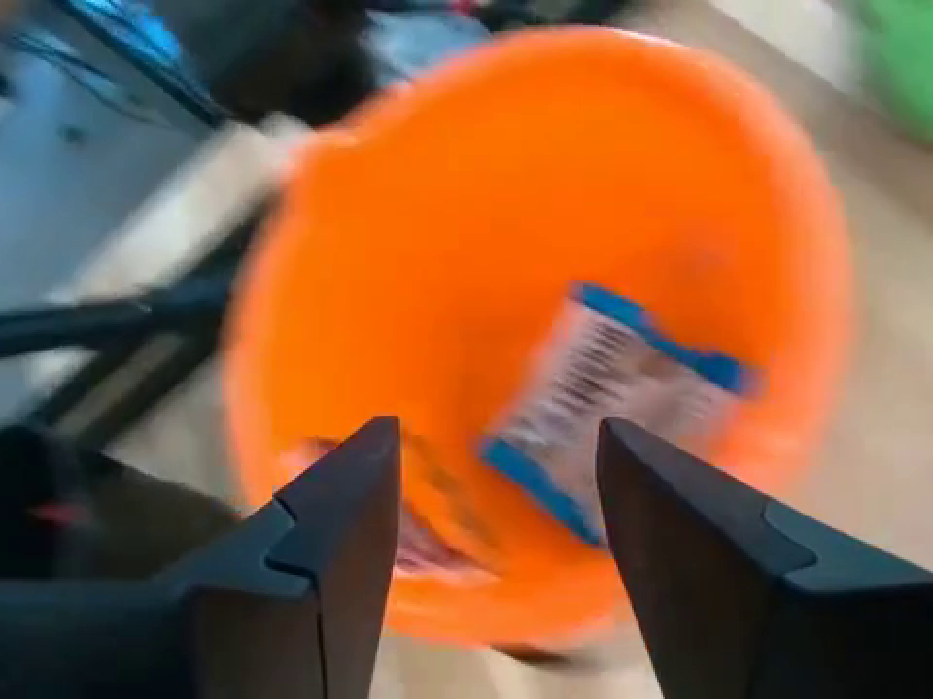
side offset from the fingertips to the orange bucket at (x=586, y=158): Right by 3.1 centimeters.
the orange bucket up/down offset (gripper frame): Up by 4.1 centimeters.
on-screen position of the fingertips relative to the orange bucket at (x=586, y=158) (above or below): Below.
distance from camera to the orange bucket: 20.3 centimeters.
